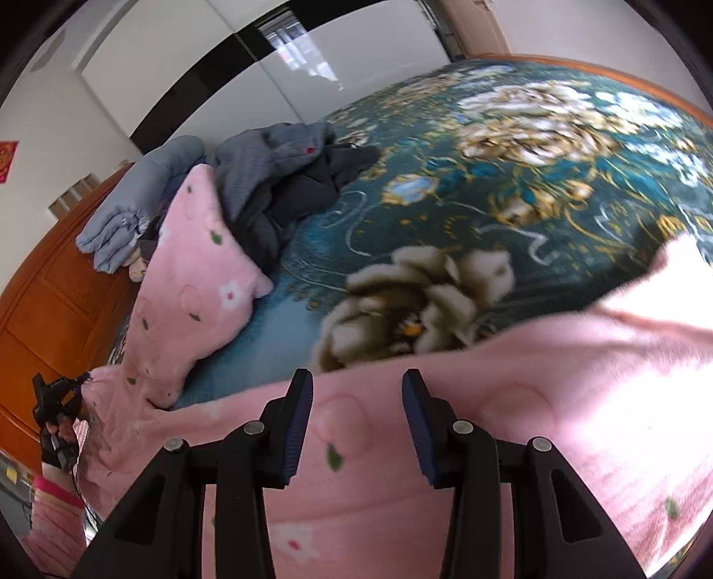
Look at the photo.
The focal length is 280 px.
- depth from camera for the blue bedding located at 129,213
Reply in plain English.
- Close to 27.4 inches.
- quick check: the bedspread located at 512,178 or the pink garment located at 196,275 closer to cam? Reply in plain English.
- Should be the bedspread.
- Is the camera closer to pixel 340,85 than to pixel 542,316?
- no
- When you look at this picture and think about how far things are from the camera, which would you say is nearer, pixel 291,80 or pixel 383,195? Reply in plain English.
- pixel 383,195
